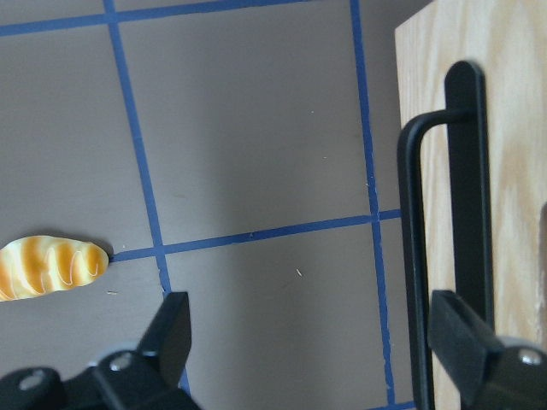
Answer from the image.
**Along the viewing direction, how far away is the surface at (30, 247)? In inches, please.**
15.2 inches

**39 inches: is the surface at (91, 298) farther than that from the camera? (Y/N)**
N

**Between the surface at (121, 32) and the surface at (91, 298), what's the distance? In inches, please.**
10.9 inches

